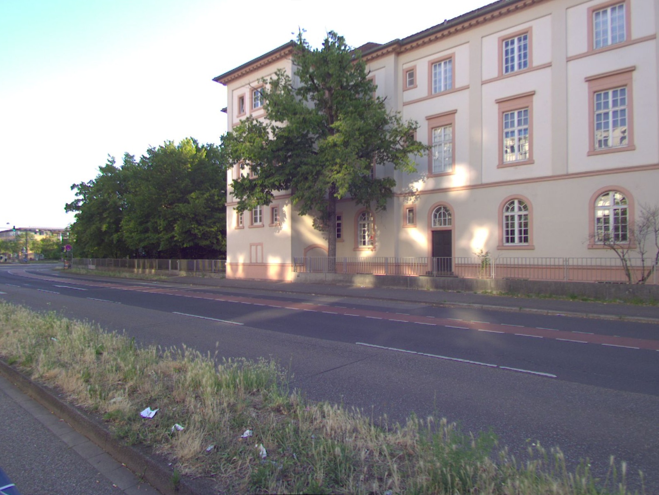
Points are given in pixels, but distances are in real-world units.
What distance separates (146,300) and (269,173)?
913 cm

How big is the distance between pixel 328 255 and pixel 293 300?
33.1ft

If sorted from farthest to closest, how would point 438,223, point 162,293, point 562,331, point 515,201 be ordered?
point 438,223, point 515,201, point 162,293, point 562,331

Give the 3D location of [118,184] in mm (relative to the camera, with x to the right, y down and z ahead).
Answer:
(-18834, -5437, 35264)

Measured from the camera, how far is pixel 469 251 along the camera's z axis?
68.3 feet

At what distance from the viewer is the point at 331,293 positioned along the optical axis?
1763 centimetres

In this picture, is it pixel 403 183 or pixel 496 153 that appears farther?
pixel 403 183

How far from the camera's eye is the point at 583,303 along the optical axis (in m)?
13.4

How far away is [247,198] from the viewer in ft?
66.5

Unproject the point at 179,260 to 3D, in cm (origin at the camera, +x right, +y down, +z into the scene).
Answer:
(-1267, 109, 3378)

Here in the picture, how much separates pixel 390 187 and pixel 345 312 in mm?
13035

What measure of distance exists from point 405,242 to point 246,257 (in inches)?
378

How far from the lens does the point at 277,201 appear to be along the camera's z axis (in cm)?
2338

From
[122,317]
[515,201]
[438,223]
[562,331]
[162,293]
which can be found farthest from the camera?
[438,223]

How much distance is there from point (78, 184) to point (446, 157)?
37425mm

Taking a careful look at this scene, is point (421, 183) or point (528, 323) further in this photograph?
point (421, 183)

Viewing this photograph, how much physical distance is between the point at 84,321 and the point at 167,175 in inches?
965

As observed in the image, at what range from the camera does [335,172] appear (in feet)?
56.6

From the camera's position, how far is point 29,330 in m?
6.57

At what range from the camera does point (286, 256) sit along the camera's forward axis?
2283 cm

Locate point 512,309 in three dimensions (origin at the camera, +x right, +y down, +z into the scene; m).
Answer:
(5.44, 1.79, 12.71)

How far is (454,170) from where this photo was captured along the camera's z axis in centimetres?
2142

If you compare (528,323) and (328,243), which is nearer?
(528,323)
